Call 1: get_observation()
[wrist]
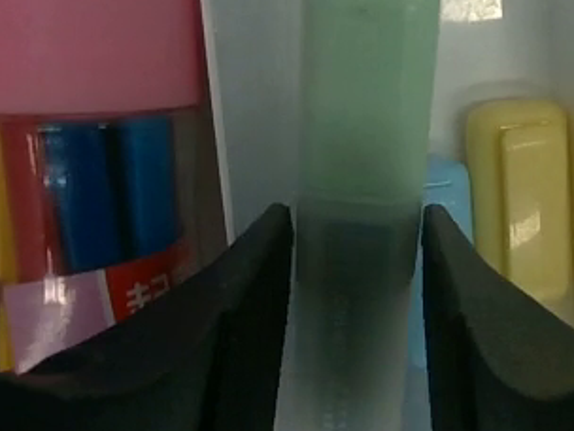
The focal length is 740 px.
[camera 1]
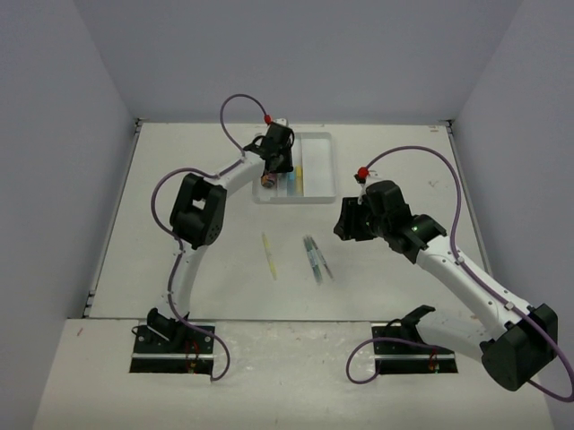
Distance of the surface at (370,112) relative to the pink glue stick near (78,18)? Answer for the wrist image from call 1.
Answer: That's roughly 5.2 cm.
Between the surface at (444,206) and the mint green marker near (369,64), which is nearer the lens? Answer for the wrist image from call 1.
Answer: The mint green marker near (369,64), I think.
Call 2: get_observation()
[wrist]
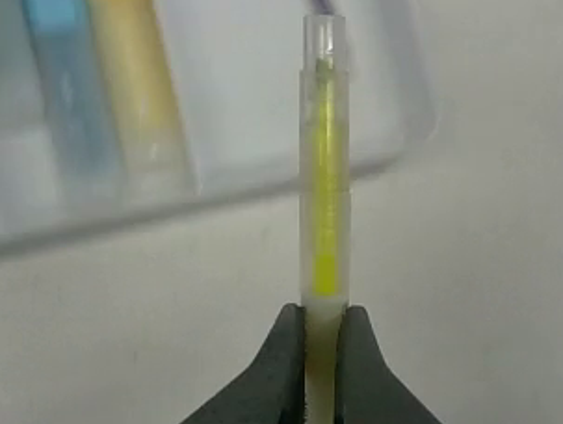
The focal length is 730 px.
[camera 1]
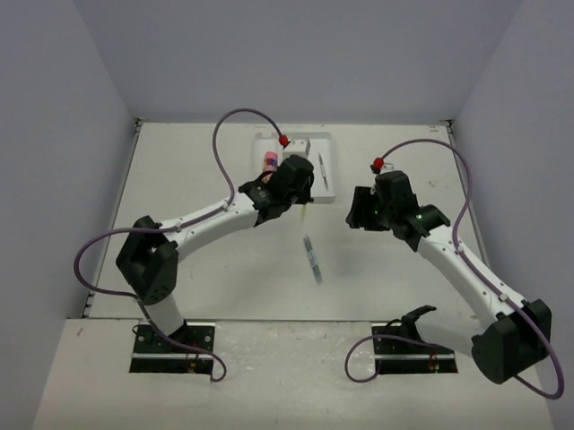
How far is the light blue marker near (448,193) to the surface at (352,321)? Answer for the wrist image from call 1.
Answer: 3.4 cm
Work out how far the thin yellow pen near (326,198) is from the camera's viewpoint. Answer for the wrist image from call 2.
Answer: Maybe 13.1 cm.
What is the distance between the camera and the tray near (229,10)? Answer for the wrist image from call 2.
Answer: 30.2 cm, roughly.
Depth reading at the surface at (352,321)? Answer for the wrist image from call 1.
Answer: Close to 15.0 cm.
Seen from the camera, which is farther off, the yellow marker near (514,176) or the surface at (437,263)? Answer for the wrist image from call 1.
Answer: The yellow marker near (514,176) is further.
